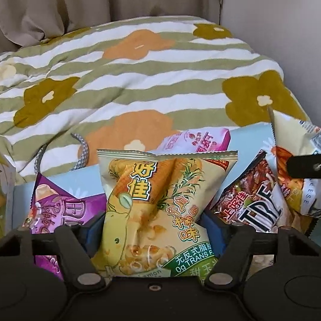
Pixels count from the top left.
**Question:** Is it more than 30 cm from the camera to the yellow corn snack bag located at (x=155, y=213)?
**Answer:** No.

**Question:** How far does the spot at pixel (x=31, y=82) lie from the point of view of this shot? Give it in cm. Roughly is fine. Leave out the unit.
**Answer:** 72

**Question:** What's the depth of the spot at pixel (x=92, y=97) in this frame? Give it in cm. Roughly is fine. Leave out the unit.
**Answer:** 61

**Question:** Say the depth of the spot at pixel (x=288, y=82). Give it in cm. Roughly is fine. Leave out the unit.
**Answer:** 82

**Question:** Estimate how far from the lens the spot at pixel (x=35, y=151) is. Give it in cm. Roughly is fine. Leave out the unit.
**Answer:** 52

